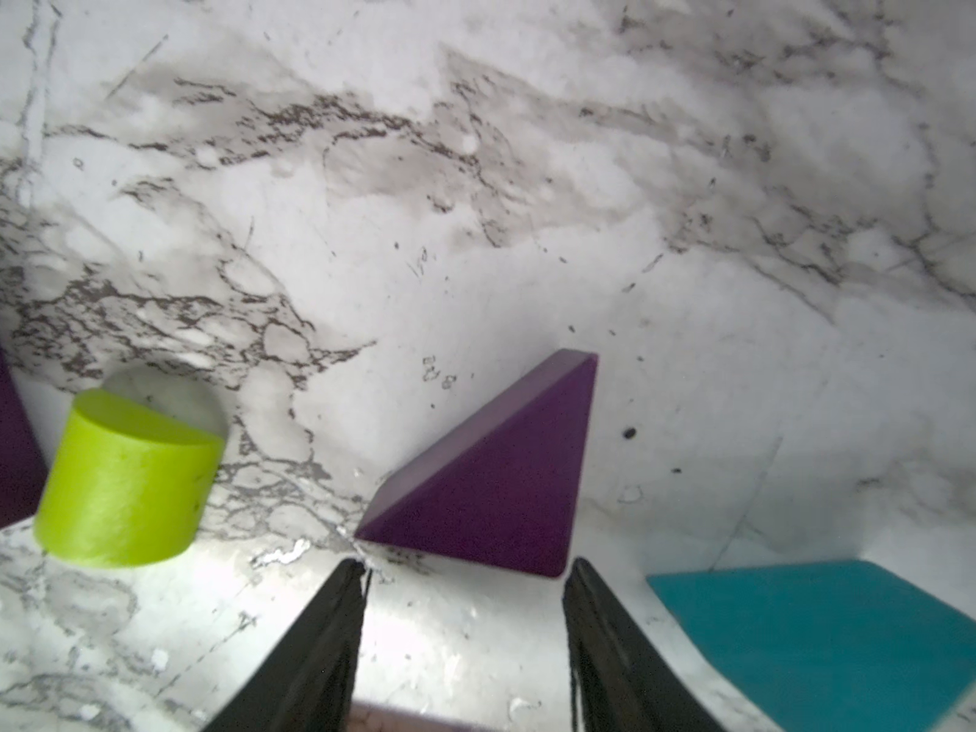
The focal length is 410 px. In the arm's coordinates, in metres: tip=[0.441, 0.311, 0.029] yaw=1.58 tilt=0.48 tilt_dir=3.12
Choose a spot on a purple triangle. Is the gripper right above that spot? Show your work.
Purple triangle: at (478, 501)
Going straight down, the gripper lands at: (471, 567)
Gap right in the picture ≈ 0.001 m
Gap up in the picture ≈ 0.022 m
Picture right, in the arm's axes = (cos(yaw), sin(yaw)) = (cos(1.58), sin(1.58)) = (-0.009, 1.000)
Picture up, in the arm's axes = (-sin(yaw), cos(yaw)) = (-1.000, -0.009)
Move = gap right · picture right + gap up · picture up = 0.001 · (-0.009, 1.000) + 0.022 · (-1.000, -0.009) = (-0.022, 0.001) m
Goal = tip + move = (0.441, 0.311) + (-0.022, 0.001) = (0.419, 0.312) m
Distance to move = √((-0.022)² + 0.001²) = 0.022 m
Lined up (within 0.02 m)? 0.022 ≥ 0.02, so no
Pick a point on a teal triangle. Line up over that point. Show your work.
Teal triangle: at (832, 642)
Going straight down, the gripper lands at: (471, 567)
Gap right in the picture ≈ 0.074 m
Gap up in the picture ≈ -0.003 m
Picture right, in the arm's axes = (cos(yaw), sin(yaw)) = (cos(1.58), sin(1.58)) = (-0.009, 1.000)
Picture up, in the arm's axes = (-sin(yaw), cos(yaw)) = (-1.000, -0.009)
Move = gap right · picture right + gap up · picture up = 0.074 · (-0.009, 1.000) + (-0.003) · (-1.000, -0.009) = (0.002, 0.074) m
Goal = tip + move = (0.441, 0.311) + (0.002, 0.074) = (0.443, 0.385) m
Distance to move = √(0.002² + 0.074²) = 0.074 m
Lined up before moving (within 0.02 m)? 0.074 ≥ 0.02, so no
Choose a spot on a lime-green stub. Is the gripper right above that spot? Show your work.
Lime-green stub: at (133, 474)
Going straight down, the gripper lands at: (471, 567)
Gap right in the picture ≈ -0.076 m
Gap up in the picture ≈ 0.026 m
Picture right, in the arm's axes = (cos(yaw), sin(yaw)) = (cos(1.58), sin(1.58)) = (-0.009, 1.000)
Picture up, in the arm's axes = (-sin(yaw), cos(yaw)) = (-1.000, -0.009)
Move = gap right · picture right + gap up · picture up = -0.076 · (-0.009, 1.000) + 0.026 · (-1.000, -0.009) = (-0.025, -0.076) m
Goal = tip + move = (0.441, 0.311) + (-0.025, -0.076) = (0.416, 0.235) m
Distance to move = √((-0.025)² + (-0.076)²) = 0.080 m
Lined up (within 0.02 m)? 0.080 ≥ 0.02, so no
